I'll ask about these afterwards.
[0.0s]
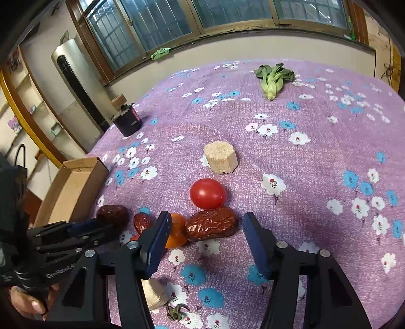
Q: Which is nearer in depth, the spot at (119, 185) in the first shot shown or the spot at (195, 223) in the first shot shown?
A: Going with the spot at (195, 223) in the first shot shown.
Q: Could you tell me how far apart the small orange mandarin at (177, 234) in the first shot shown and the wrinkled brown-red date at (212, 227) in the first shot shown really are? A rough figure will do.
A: 0.03 m
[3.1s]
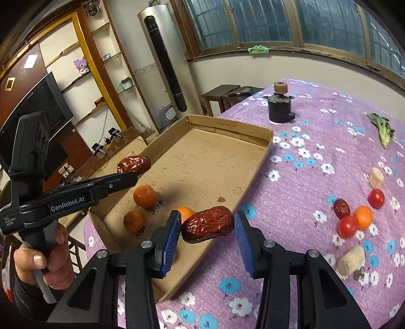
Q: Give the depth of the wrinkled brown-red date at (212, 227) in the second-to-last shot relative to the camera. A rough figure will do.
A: Depth: 0.11 m.
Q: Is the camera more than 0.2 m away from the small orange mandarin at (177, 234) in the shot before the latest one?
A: no
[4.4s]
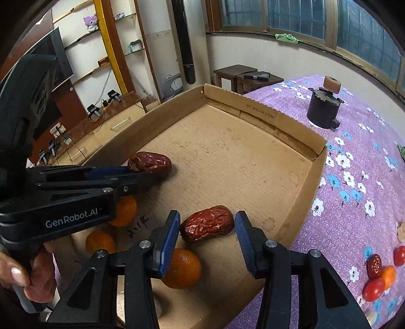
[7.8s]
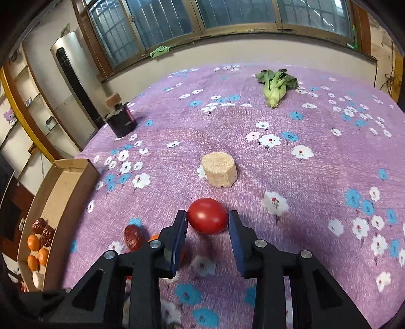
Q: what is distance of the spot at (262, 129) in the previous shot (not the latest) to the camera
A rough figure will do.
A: I'd say 0.20 m.
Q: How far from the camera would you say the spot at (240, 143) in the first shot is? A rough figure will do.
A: Roughly 0.19 m.
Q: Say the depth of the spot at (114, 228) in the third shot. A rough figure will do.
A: Approximately 0.13 m.
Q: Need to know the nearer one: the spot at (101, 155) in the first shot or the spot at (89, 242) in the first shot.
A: The spot at (89, 242) in the first shot, it seems.
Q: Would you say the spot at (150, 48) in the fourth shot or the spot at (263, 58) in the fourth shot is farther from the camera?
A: The spot at (150, 48) in the fourth shot lies farther out.
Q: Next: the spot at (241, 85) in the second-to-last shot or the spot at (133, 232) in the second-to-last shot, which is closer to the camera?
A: It's the spot at (133, 232) in the second-to-last shot.
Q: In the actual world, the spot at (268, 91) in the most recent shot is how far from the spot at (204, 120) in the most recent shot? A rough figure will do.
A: About 0.13 m.
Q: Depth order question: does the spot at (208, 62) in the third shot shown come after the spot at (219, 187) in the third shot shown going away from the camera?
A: yes
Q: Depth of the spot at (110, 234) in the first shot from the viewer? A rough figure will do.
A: Maybe 0.14 m.
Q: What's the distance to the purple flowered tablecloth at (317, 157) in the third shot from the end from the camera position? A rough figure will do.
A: Depth: 0.23 m.
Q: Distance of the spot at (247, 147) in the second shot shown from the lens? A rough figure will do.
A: Somewhere near 0.28 m.
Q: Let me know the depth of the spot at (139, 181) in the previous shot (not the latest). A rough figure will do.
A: Depth: 0.13 m.
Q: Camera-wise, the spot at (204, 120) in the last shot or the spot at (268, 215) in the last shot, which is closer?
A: the spot at (268, 215) in the last shot
